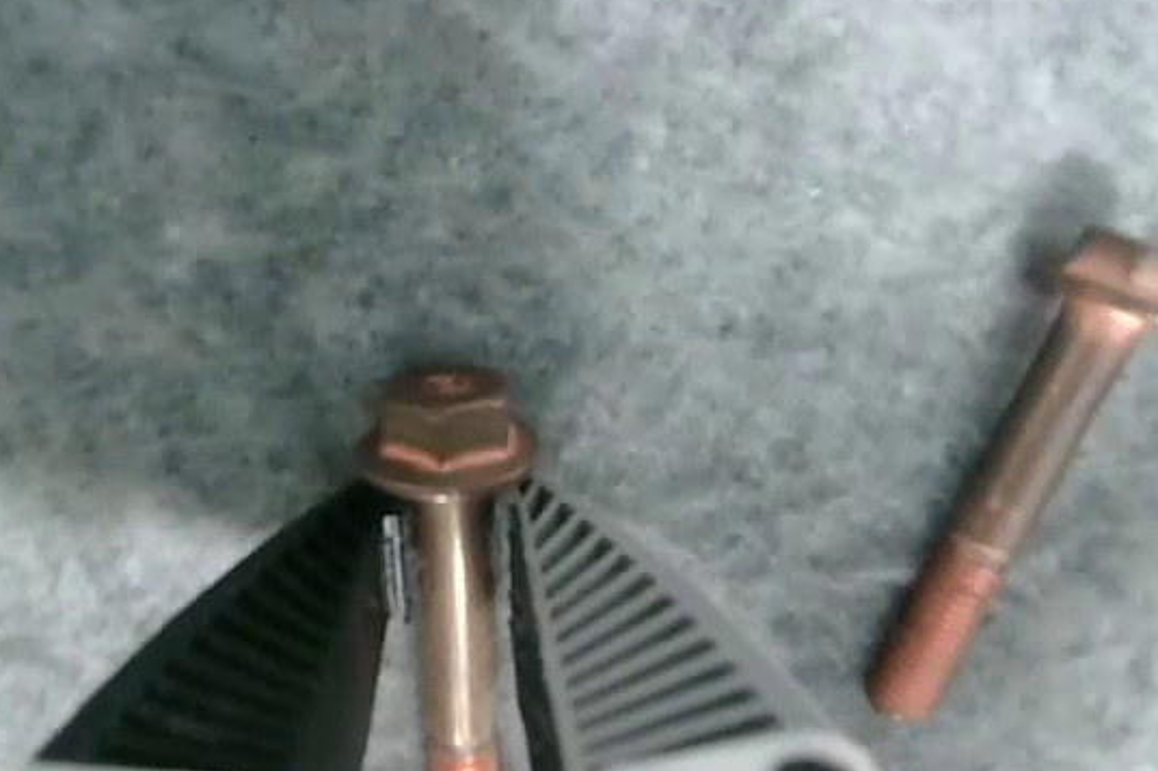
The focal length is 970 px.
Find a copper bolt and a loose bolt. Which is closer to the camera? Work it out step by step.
Copper bolt: at (456, 640), depth ~ 11.7 cm
Loose bolt: at (1014, 480), depth ~ 14.1 cm
Depths: 11.7 < 14.1
Answer: copper bolt
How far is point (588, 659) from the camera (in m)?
0.091
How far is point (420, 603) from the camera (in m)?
0.118
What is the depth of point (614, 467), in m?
0.133
